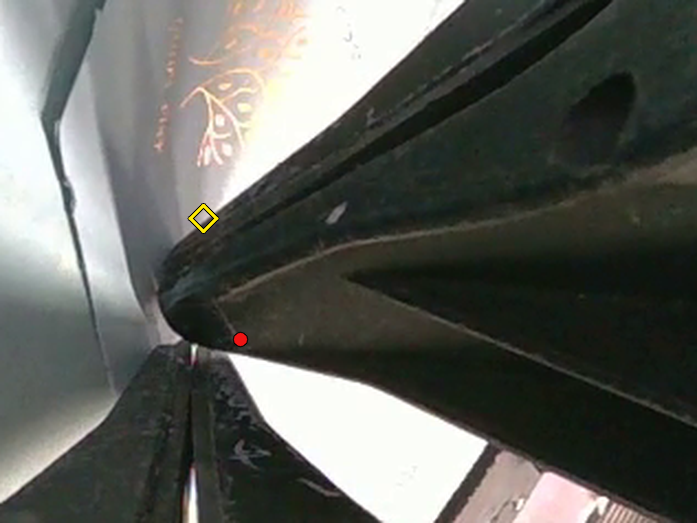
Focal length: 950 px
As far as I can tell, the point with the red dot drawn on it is one hundred thirty-one millimetres from the camera.
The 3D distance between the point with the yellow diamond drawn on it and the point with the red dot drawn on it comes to twenty-one millimetres.
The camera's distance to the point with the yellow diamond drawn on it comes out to one hundred forty millimetres.
